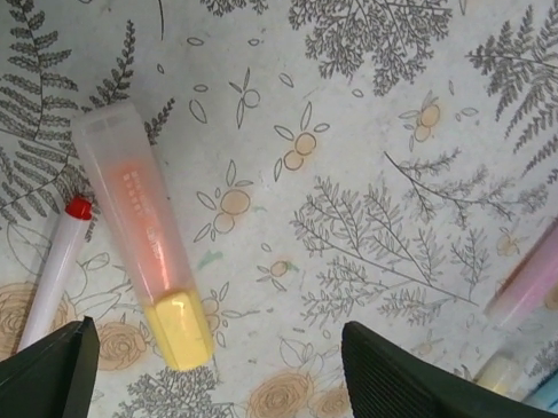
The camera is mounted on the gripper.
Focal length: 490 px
Question: Taking x to grow rightward, would the offset dx = x_centre - x_object for the yellow cap at pixel [178, 321] be negative or positive?
Answer: Positive

Question: Which side edge, right or left, could the yellow cap at pixel [178, 321] reach with the shorter sideways trip?
Answer: Left

